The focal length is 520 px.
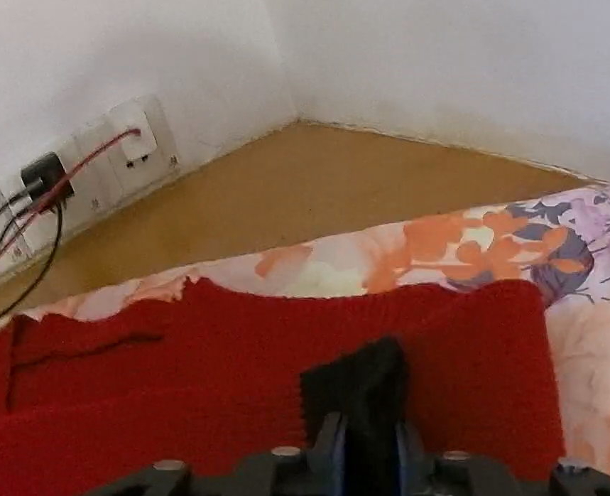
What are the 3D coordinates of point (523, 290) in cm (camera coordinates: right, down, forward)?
(8.1, 1.5, 18.6)

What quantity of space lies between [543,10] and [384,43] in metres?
0.170

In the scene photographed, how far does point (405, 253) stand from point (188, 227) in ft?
0.705

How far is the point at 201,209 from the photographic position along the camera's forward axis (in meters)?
0.468

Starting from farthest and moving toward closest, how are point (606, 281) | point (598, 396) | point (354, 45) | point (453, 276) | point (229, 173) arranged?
1. point (229, 173)
2. point (354, 45)
3. point (453, 276)
4. point (606, 281)
5. point (598, 396)

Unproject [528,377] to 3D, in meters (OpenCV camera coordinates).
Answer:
(0.070, 0.040, 0.155)

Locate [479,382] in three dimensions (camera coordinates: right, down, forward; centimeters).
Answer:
(5.3, 4.1, 15.4)

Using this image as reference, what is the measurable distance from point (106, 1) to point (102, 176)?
0.181 m

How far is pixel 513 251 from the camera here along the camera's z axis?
0.846 feet

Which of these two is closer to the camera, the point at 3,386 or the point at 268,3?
the point at 3,386

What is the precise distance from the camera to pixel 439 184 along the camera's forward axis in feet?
1.220

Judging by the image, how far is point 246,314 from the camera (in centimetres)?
26.3

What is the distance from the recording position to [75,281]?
16.36 inches

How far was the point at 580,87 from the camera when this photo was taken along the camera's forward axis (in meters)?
0.292

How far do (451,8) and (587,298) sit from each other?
0.797 ft

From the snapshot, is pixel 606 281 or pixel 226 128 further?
pixel 226 128

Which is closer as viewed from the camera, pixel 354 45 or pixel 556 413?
pixel 556 413

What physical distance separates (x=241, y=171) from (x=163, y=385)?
0.317 m

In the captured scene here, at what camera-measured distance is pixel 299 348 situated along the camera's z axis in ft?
0.754

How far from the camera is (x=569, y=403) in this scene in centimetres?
17.1

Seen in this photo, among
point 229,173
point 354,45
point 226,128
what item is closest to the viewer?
point 354,45

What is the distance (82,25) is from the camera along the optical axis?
473mm

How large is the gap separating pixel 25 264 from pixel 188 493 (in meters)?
0.490
